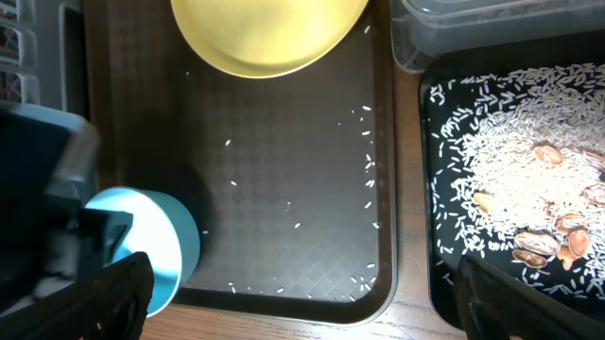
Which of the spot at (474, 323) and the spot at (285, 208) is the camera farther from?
the spot at (285, 208)
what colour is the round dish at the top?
yellow
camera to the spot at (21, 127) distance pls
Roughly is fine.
17 centimeters
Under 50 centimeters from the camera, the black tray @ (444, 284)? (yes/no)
yes
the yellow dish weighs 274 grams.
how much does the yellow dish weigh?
the yellow dish weighs 274 grams.
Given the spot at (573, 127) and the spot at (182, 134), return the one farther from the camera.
the spot at (182, 134)
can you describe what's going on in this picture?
two dark trays sit side by side on a wooden surface, one nearly empty with a few stray grains and the other holding lots of white rice-like grains and some brown shell-like pieces. there's a yellow round dish at the top and a light blue cup or bowl tipped on its side at the left. parts of a dark gripper show at the bottom and left edges, along with some plastic containers near the top corners.
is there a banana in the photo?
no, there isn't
